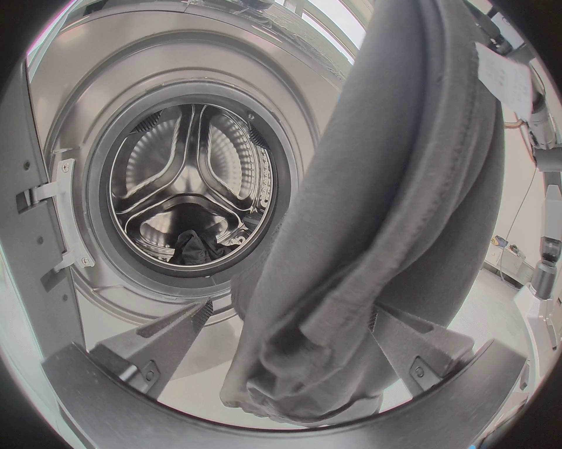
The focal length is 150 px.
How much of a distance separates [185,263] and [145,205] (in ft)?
0.71

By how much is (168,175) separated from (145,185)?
0.235 feet

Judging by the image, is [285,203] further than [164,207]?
No

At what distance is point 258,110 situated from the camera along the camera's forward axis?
18.8 cm

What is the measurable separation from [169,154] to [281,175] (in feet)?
1.06

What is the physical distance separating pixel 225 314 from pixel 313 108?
43.1cm

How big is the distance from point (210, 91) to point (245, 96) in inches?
1.87

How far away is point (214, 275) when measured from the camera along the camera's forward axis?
28.1cm

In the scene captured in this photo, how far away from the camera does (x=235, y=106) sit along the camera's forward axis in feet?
0.57

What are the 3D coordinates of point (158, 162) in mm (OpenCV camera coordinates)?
(-324, -163, 323)

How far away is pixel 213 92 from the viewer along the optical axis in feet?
0.47

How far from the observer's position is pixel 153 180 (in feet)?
1.09

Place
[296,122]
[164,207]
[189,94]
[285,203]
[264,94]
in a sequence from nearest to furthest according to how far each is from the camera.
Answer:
[189,94] → [264,94] → [296,122] → [285,203] → [164,207]

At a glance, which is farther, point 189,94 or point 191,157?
point 191,157

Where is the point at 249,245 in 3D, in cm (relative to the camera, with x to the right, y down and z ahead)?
(-6.8, 4.9, 33.4)

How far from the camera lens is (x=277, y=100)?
0.20m

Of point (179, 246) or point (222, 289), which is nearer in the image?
point (222, 289)

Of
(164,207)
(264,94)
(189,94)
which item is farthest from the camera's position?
(164,207)

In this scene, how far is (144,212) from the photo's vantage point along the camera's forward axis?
341 mm

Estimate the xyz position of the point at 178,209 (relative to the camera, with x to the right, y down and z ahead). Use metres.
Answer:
(-0.303, -0.042, 0.402)

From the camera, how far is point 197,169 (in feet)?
1.31

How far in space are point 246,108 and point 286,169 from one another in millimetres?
118

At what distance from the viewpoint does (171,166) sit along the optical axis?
1.143ft
